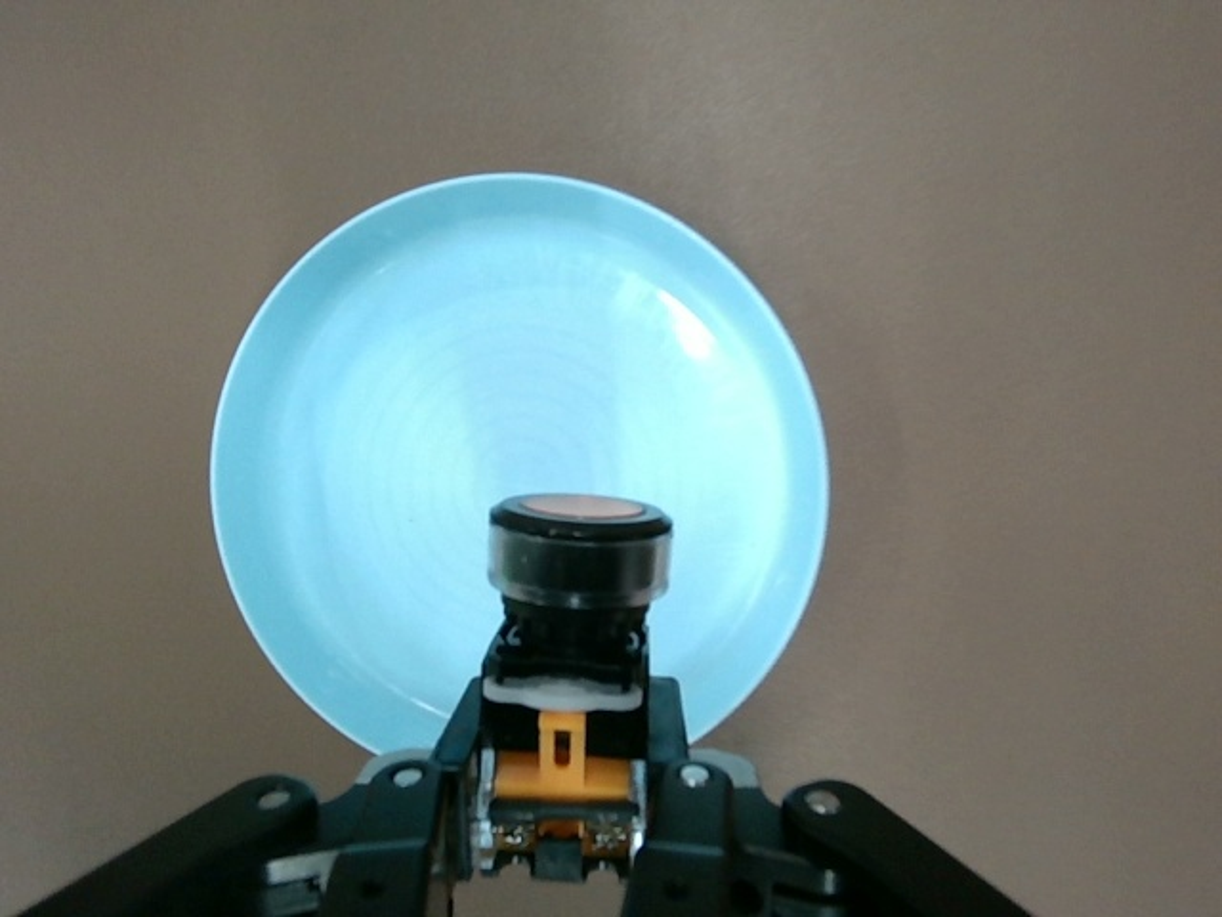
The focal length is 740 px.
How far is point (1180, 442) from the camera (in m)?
0.226
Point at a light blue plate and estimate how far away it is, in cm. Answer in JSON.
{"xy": [489, 339], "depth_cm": 23.3}
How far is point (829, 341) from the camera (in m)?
0.230
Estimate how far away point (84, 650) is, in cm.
25.3
